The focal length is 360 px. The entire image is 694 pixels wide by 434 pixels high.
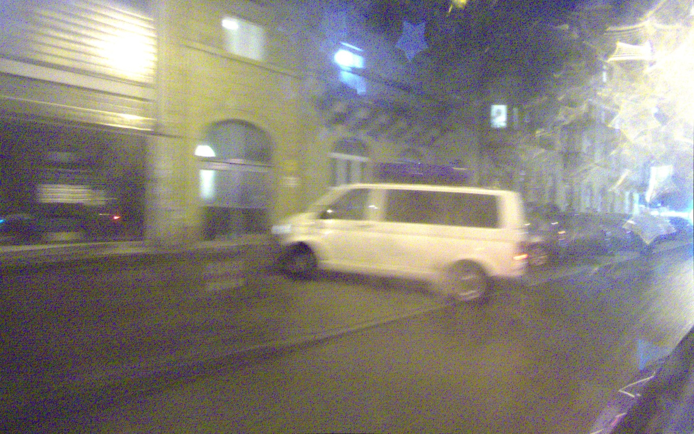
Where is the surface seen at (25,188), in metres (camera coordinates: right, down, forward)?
(-8.22, -0.60, 9.32)

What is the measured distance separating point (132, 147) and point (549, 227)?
11367 mm

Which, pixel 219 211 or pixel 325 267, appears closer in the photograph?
pixel 325 267

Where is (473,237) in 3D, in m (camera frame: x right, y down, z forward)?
(2.20, 0.40, 6.03)

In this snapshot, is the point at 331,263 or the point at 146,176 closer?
the point at 331,263

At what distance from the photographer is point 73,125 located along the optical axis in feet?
23.2

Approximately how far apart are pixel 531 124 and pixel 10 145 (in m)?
25.2

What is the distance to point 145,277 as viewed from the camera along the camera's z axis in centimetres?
634

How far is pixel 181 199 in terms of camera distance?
9.76 meters

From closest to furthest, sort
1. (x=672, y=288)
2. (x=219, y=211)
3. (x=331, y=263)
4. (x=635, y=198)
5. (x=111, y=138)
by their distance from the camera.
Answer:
1. (x=331, y=263)
2. (x=672, y=288)
3. (x=111, y=138)
4. (x=219, y=211)
5. (x=635, y=198)

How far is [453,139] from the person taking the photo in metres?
17.4

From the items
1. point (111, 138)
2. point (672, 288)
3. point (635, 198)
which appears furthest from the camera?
point (635, 198)

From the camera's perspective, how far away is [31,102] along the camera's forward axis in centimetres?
804

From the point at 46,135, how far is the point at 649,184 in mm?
50390

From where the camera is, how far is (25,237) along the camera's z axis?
9338 millimetres

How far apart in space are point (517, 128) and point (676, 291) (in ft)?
44.6

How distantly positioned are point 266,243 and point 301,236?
4.56 ft

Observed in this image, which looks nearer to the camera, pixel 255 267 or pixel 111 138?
pixel 255 267

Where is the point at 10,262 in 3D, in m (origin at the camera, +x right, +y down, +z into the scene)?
(-6.04, 0.86, 6.53)

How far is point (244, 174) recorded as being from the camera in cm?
1121

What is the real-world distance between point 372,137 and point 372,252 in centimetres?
790

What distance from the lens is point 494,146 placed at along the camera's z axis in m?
19.3

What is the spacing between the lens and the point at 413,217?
630 cm
